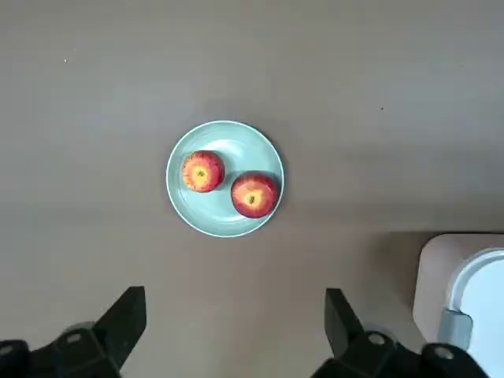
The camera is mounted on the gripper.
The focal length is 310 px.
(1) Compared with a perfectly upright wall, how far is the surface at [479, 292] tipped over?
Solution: 85°
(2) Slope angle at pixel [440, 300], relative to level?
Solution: 77°
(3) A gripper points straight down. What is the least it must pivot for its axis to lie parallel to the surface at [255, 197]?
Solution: 87°
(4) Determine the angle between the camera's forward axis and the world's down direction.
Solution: 10°
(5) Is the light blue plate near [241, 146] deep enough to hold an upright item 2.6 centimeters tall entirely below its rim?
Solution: no
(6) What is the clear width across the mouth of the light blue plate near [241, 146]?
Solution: 18.8 centimeters
